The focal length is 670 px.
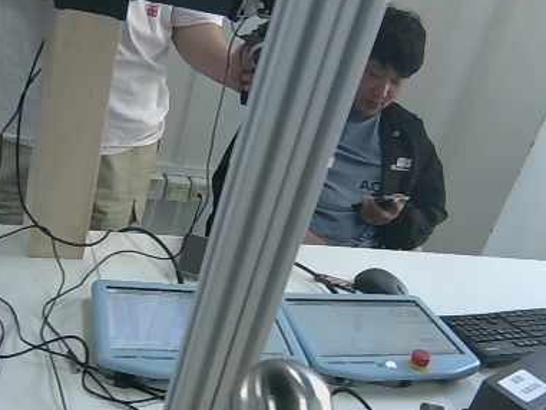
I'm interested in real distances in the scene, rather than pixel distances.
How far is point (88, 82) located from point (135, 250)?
32.9 cm

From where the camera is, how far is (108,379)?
2.778ft

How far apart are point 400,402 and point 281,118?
644 millimetres

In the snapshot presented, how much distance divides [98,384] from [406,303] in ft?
1.923

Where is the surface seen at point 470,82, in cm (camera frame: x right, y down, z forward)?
(68.5, -42.2, 240.6)

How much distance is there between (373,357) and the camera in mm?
1002

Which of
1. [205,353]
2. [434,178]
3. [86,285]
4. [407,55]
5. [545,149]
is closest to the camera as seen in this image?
[205,353]

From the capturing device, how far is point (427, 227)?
186.6cm

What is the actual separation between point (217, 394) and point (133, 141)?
1.031 metres

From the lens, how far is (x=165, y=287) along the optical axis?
40.53 inches

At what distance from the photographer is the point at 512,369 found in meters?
1.010

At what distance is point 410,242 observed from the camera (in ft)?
5.888

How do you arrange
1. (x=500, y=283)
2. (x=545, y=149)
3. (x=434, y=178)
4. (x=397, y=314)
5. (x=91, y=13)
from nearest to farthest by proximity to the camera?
(x=91, y=13) → (x=397, y=314) → (x=500, y=283) → (x=434, y=178) → (x=545, y=149)

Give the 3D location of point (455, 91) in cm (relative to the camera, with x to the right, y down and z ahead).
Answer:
(64.6, -40.2, 246.0)

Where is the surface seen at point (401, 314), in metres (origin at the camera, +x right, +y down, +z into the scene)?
(0.221, 0.189, 1.147)

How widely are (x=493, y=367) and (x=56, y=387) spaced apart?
71.4 centimetres

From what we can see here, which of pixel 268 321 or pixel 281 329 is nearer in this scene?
pixel 268 321

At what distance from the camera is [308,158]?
18.35 inches

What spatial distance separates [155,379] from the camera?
0.861m

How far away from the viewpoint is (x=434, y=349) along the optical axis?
1.067m

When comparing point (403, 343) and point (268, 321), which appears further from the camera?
point (403, 343)

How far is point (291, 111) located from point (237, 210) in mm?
77

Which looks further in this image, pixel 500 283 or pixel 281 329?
pixel 500 283
